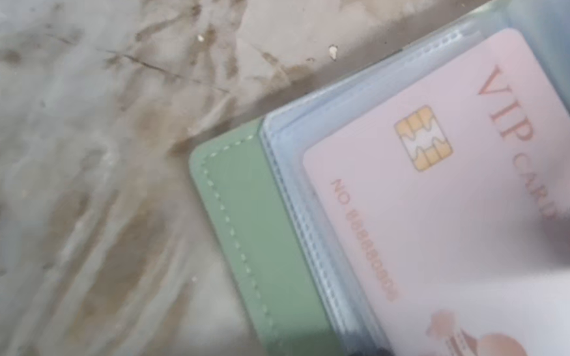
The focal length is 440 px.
Work out how far the white-pink credit card at 483,207 is from the camera's viewpoint. Roughly is fine.
Maybe 9 cm.

Say the depth of point 217,228. Roughly is fine.
About 11 cm.

Estimate how far from the lens point 122,222 is. Roughly is fine.
The camera is 11 cm from point 122,222.

Report the depth value at the green cover at 245,235. Roughly is fine.
The camera is 11 cm from the green cover at 245,235.

Say how much deeper point 242,68 sits than point 406,245. Roughly is fine.
Point 242,68 is farther by 3 cm.

Say which is more distant from the camera: point 198,239 or point 515,58.
Point 198,239 is the farther one.

